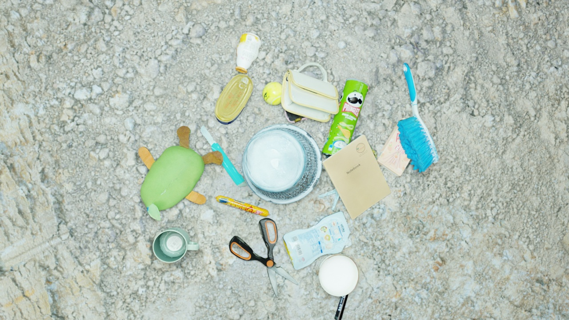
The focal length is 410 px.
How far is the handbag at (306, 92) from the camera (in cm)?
115.1
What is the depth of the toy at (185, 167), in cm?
109.1
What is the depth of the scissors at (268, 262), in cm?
114.1
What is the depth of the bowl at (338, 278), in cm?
114.1
